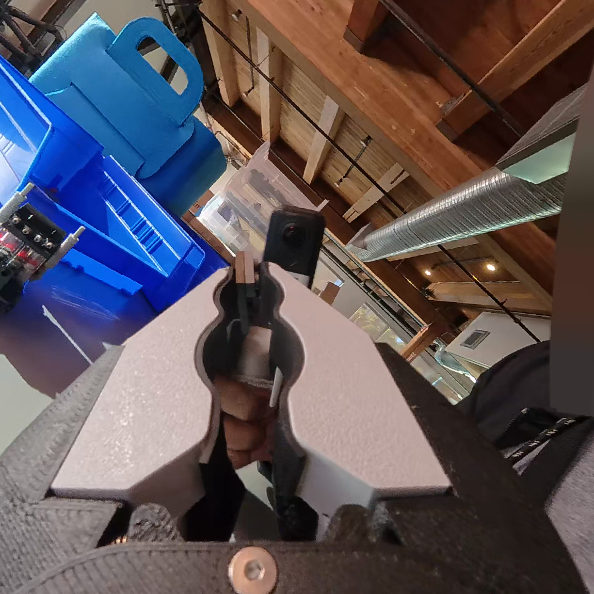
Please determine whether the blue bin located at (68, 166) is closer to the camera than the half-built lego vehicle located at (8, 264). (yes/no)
No.
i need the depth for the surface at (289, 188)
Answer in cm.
About 202.4cm.
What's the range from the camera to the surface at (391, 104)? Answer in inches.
About 156.8in.
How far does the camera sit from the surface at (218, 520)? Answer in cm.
About 23.1cm.
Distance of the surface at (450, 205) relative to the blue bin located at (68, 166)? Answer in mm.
About 3467mm.
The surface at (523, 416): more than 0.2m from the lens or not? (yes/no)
Yes.
